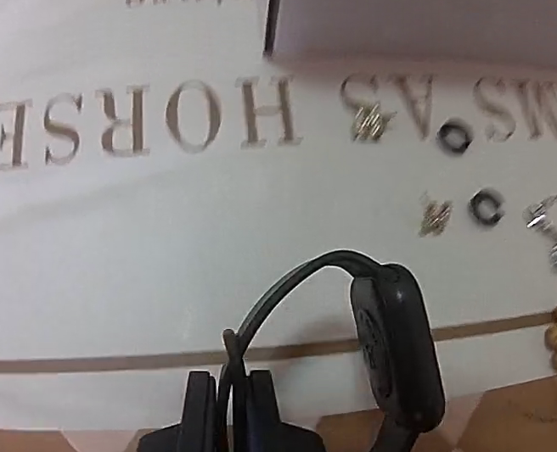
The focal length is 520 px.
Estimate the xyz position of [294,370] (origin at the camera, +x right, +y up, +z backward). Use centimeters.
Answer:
(0.6, -4.8, -17.0)

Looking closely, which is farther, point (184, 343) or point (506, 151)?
point (506, 151)

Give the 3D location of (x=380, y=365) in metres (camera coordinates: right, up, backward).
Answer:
(0.025, -0.034, -0.122)

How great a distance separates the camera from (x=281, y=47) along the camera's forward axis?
195 mm

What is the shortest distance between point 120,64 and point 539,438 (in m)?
0.222

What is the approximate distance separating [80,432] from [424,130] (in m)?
0.171

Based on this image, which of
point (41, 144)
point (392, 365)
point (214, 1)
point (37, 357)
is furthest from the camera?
point (214, 1)

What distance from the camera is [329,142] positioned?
0.195 m

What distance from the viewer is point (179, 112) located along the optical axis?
0.631ft

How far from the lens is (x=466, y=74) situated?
0.694 feet

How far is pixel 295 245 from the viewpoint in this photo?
18.2 cm

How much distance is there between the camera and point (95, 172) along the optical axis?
0.182m

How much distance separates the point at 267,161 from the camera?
19.0 centimetres

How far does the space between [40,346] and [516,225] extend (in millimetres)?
185

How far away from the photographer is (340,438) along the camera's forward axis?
0.165 m

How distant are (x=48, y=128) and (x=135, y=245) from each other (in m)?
0.060

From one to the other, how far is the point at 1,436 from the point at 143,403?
5.4cm

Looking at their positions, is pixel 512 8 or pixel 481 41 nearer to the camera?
pixel 512 8

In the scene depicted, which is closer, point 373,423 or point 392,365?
point 392,365

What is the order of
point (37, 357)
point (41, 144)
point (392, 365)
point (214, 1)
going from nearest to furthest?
1. point (392, 365)
2. point (37, 357)
3. point (41, 144)
4. point (214, 1)

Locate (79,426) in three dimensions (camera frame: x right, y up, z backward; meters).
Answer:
(-0.066, -0.067, -0.157)

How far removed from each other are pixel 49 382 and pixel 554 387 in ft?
0.618

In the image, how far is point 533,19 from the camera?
0.596 feet
